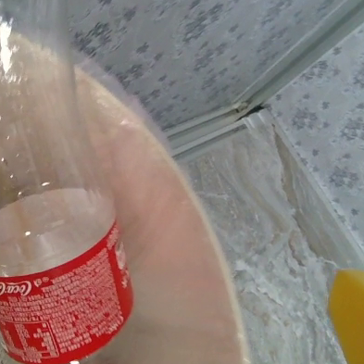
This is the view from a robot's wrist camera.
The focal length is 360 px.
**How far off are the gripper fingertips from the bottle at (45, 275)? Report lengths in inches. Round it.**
About 2 in from the bottle at (45, 275).

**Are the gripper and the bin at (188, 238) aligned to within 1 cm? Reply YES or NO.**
NO.

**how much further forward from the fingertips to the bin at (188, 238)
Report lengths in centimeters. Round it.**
Approx. 6 cm.

